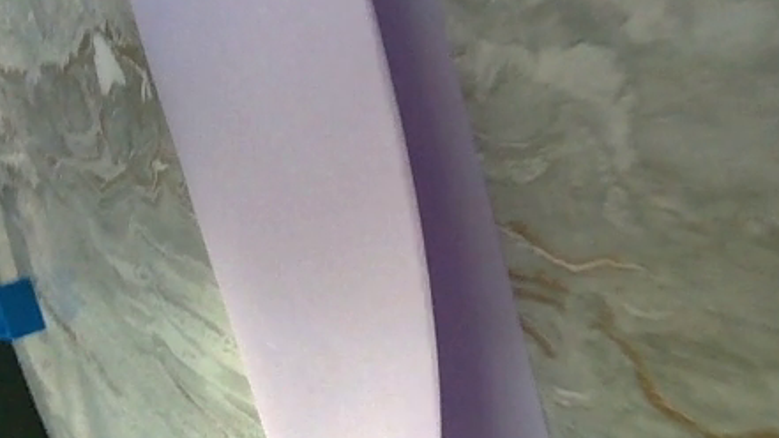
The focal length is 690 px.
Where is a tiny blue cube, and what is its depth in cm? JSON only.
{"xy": [11, 304], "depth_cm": 38.7}
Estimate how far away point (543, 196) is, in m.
0.099
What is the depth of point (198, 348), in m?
0.222
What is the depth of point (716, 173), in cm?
7.9
